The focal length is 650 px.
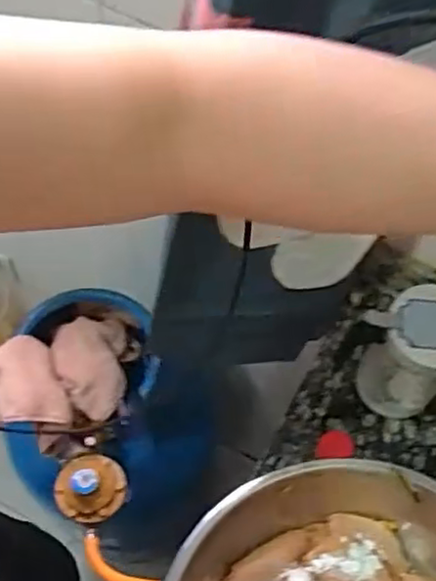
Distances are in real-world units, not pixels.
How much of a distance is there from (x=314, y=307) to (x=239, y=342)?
3.88 inches

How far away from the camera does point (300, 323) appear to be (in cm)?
71.9

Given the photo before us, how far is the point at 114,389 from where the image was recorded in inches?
30.99

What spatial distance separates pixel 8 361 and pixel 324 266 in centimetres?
38.5

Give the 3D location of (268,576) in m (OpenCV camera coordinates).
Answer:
(0.045, 0.251, 0.532)

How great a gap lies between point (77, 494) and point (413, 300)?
0.436 meters

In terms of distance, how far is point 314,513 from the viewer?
56.0 centimetres

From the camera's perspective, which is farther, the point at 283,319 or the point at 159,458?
the point at 159,458

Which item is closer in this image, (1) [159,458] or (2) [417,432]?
(2) [417,432]

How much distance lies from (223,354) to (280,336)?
0.240 feet

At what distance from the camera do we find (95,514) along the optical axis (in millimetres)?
731

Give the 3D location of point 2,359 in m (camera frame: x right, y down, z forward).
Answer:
(-0.254, 0.085, 0.766)

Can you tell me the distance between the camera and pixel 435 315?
0.555 meters

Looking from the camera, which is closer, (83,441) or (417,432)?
(417,432)

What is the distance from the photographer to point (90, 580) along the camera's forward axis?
46.81 inches

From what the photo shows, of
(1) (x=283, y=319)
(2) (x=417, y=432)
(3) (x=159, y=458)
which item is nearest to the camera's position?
(2) (x=417, y=432)

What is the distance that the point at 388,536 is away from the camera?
0.553 m

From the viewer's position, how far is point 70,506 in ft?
2.400

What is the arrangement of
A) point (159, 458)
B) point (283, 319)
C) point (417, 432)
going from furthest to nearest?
1. point (159, 458)
2. point (283, 319)
3. point (417, 432)

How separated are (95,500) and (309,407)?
0.938 ft

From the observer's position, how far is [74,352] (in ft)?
2.588

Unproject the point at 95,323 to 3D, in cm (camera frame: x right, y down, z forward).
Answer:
(-15.7, 4.7, 84.2)

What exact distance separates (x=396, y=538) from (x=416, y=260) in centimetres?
27.7
